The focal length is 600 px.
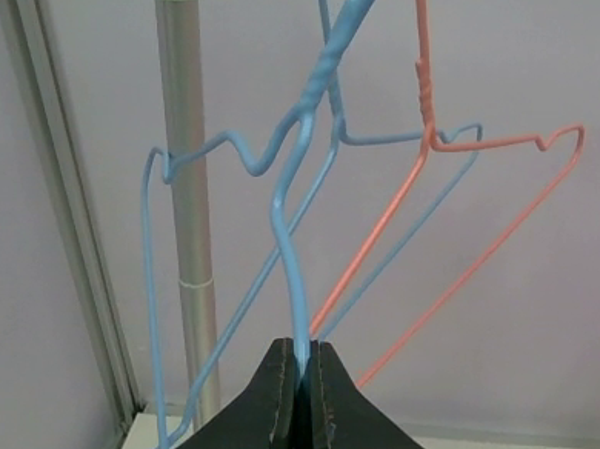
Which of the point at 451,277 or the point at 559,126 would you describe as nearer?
the point at 559,126

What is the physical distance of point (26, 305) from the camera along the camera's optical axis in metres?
0.586

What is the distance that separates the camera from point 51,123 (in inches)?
23.46

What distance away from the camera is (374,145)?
0.585 metres

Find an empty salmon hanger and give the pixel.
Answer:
(494, 145)

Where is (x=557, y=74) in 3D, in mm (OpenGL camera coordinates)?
(225, 130, -529)

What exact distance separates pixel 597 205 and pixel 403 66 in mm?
238

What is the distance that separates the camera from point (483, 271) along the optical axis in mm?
640

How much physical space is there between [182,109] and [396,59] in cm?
28.9

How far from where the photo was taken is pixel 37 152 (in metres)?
0.598

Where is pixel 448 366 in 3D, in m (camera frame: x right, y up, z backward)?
(0.182, -0.174, -0.716)

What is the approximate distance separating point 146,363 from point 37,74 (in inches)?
15.18

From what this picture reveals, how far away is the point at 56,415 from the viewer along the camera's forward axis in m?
0.648

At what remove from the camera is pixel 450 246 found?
63.0 centimetres

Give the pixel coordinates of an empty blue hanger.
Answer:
[313, 137]

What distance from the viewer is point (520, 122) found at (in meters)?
0.555

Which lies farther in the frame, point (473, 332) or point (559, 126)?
point (473, 332)

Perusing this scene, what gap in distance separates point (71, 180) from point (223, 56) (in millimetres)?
210

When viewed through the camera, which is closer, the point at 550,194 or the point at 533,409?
the point at 550,194
